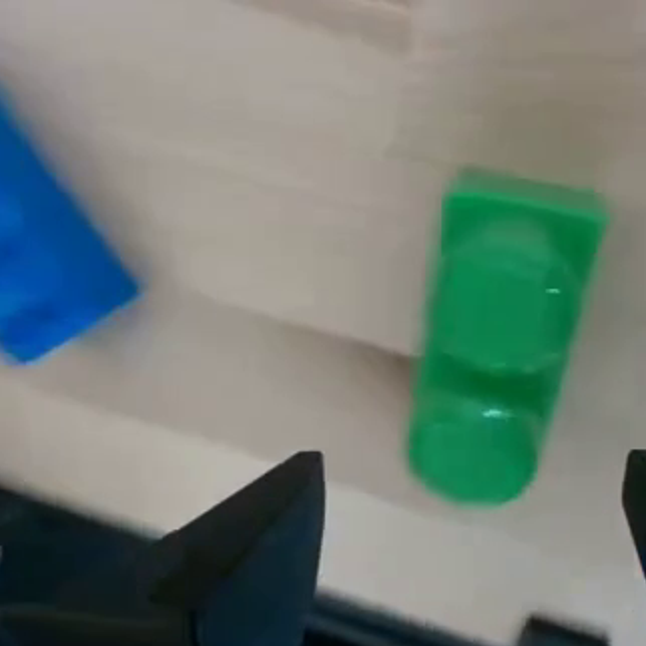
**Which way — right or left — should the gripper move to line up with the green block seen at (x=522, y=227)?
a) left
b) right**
b)

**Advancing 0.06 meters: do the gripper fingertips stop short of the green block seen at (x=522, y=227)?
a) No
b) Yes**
a)

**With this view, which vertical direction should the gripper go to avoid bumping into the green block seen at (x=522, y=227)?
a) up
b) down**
b)

